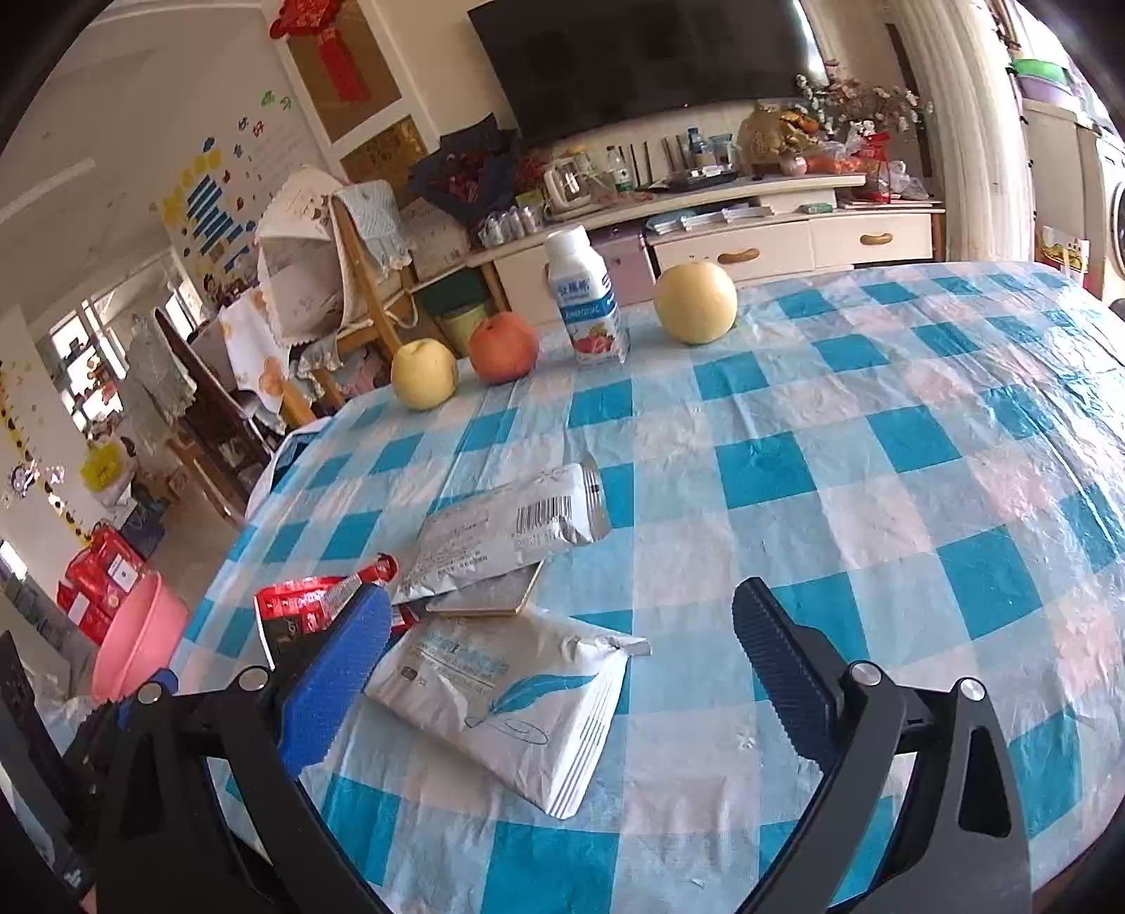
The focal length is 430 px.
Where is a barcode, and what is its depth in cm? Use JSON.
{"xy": [536, 515], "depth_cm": 22.7}
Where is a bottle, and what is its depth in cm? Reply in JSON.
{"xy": [576, 268], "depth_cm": 35.3}
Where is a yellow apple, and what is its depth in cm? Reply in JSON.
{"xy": [423, 369], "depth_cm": 44.4}
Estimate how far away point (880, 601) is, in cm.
15.6
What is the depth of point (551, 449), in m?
0.337
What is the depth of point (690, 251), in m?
1.255
